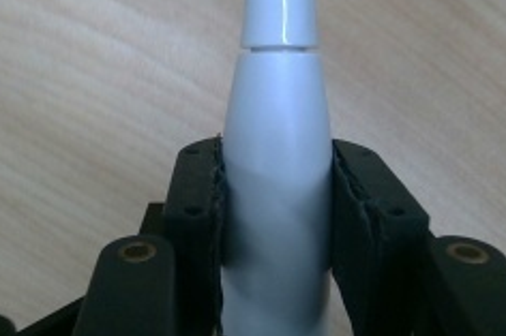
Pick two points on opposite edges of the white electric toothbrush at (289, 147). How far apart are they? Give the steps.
Physical span ~ 2.1 cm
Endpoints: (223, 147), (331, 148)
Apparent span = sqrt((331 - 223)**2 + (148 - 147)**2) = 108 px
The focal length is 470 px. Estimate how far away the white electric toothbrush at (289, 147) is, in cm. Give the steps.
Distance from the camera = focal length * physical span / apparent span = 470 * 2.1 / 108 = 9.1 cm
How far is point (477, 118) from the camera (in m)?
0.177
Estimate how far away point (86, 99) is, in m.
0.177
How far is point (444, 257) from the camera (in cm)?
6.8
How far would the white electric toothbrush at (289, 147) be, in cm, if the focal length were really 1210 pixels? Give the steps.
Distance from the camera = focal length * physical span / apparent span = 1210 * 2.1 / 108 = 23.5 cm
